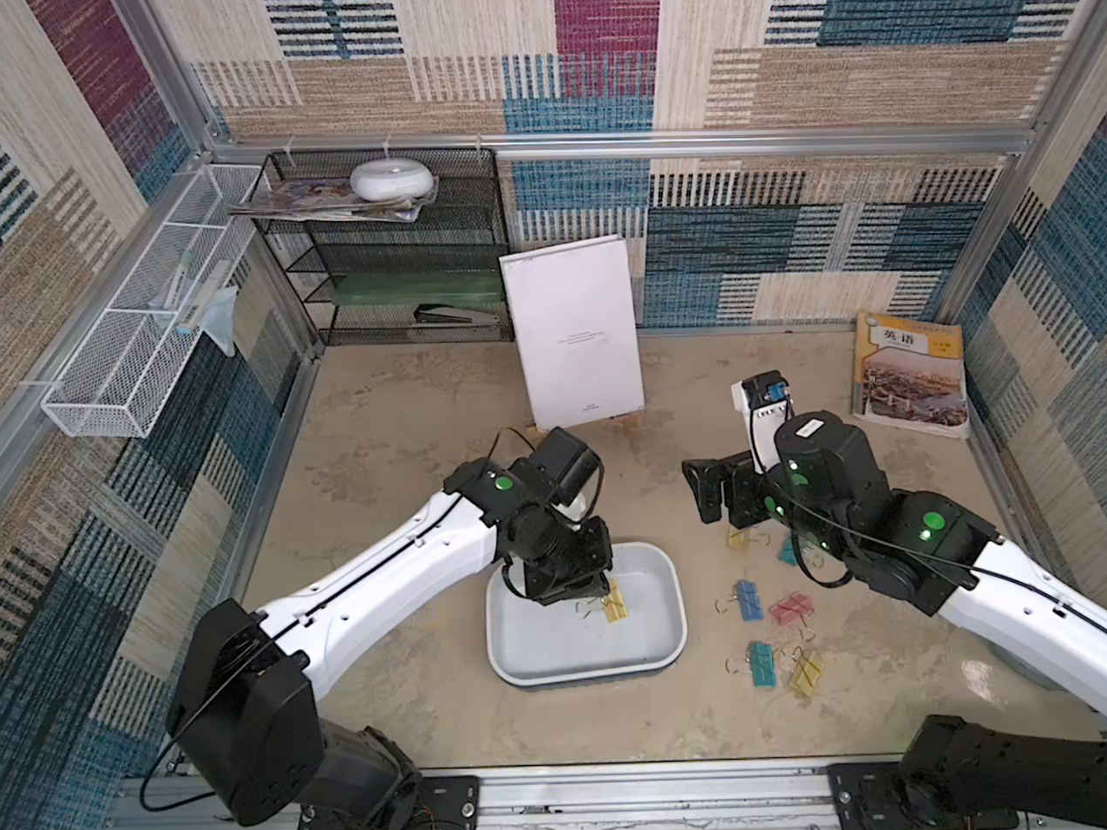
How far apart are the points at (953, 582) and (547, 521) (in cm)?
33.3
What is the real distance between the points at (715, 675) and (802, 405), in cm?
48.6
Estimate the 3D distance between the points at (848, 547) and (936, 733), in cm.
32.6
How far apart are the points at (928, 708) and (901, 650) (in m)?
0.072
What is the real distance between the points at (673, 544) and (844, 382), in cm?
43.3
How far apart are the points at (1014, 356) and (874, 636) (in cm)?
51.7
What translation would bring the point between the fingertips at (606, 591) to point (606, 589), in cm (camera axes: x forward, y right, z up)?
-1.4, 0.0, 0.7
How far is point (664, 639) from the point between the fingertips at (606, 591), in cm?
13.7
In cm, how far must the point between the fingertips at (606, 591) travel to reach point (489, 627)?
15.4
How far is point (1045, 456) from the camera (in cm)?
99.2
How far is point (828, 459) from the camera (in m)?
0.509
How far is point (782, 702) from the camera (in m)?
0.829
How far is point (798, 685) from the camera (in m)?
0.824
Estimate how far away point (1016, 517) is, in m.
1.030
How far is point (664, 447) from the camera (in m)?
1.061
